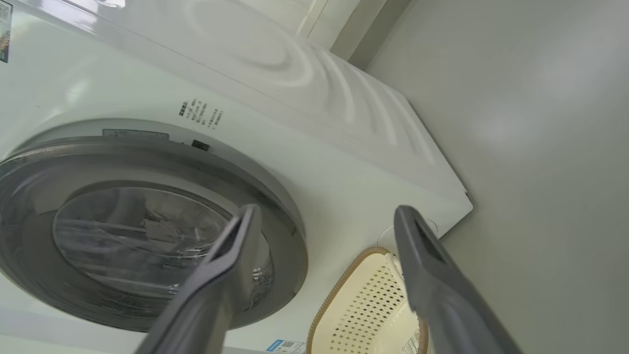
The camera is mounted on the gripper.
**What is the depth value of the spot at pixel (x=273, y=86)? Tell me briefly.**
Depth: 50.5 cm.

**What distance is the spot at pixel (x=522, y=253) from the camera at? Tell me briefly.**
The depth is 51.1 cm.

**Can you estimate how far the spot at pixel (x=522, y=253) is from the spot at pixel (x=150, y=72)? Tell me briefly.**
Roughly 56.9 cm in a straight line.

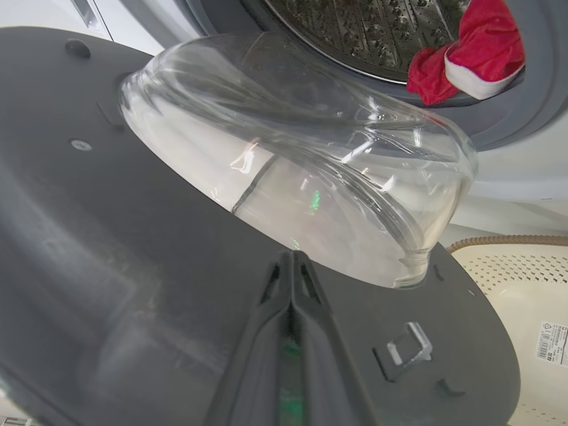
**What is the depth value of the clothes at (x=471, y=52)? Tell me briefly.**
Depth: 29.0 cm.

**What distance is the spot at pixel (x=31, y=36) from the camera at? Tell me briefly.**
The depth is 16.2 cm.

**Can you estimate how far the spot at pixel (x=530, y=100) is from the clothes at (x=471, y=52)? Tell me briefly.**
Roughly 9.8 cm in a straight line.

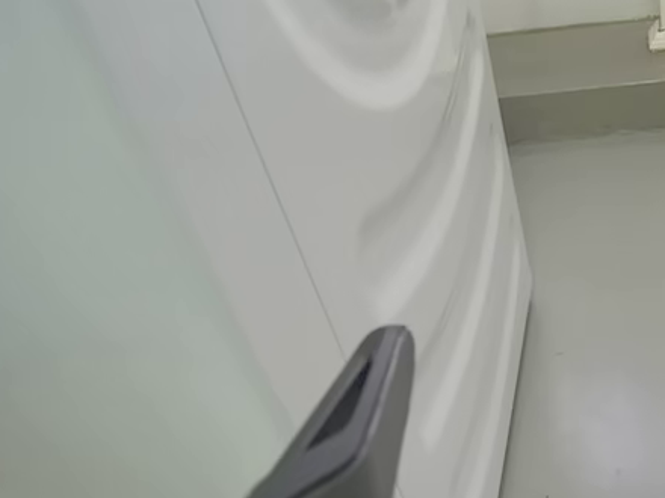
**What is the depth value of the spot at pixel (x=309, y=353)? Tell me briefly.**
Depth: 29.8 cm.

**What distance is the spot at pixel (x=481, y=381) from the camera at? Tell me briefly.**
The depth is 54.2 cm.

**Can you estimate how far the spot at pixel (x=315, y=454) is from the spot at pixel (x=86, y=331)? Tell me briefly.**
Roughly 20.2 cm in a straight line.

